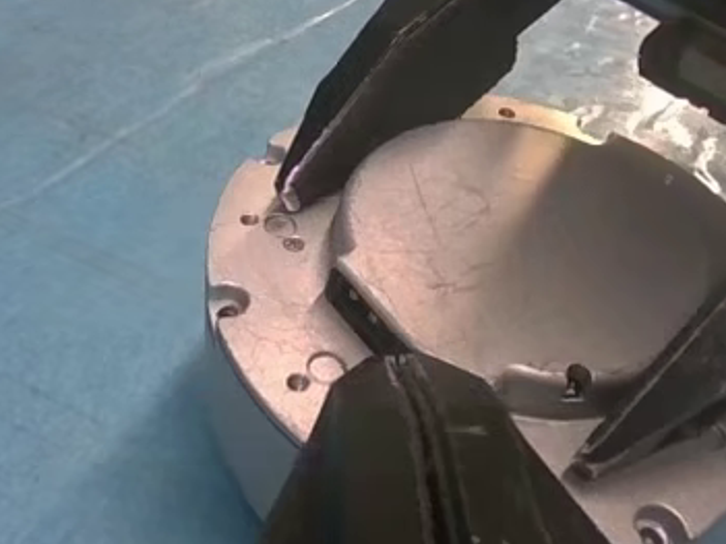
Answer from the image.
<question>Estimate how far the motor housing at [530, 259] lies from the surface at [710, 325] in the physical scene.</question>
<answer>around 1.2 inches</answer>
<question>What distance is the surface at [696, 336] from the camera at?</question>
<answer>around 4.0 inches</answer>
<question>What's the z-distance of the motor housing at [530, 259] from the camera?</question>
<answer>around 4.9 inches</answer>
